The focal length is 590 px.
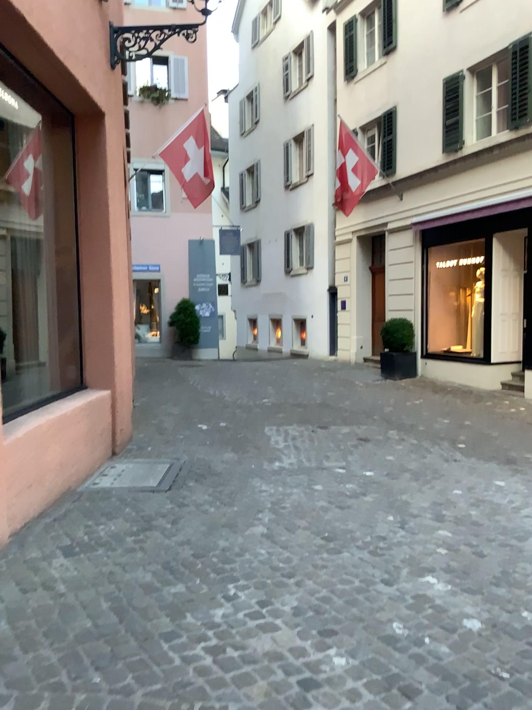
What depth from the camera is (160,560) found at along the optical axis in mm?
3189

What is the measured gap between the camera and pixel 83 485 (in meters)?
4.59

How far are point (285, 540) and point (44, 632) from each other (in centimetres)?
153

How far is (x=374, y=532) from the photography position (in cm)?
379

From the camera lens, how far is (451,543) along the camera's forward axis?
12.2 feet

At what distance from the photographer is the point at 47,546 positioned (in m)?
3.32

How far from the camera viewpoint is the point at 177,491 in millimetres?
4484

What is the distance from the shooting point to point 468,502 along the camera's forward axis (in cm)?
463

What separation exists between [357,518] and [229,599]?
148 cm

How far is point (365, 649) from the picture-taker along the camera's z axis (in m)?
2.42

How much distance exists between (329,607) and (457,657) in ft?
1.97

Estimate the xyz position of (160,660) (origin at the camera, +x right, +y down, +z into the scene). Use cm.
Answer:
(-40, 119, 225)

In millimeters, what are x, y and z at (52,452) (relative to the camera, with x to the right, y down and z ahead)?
(-1491, 736, 4152)

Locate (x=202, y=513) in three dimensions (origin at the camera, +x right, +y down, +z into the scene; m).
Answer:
(-0.42, 1.12, 3.99)

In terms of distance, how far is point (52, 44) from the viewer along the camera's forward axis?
4.27 meters
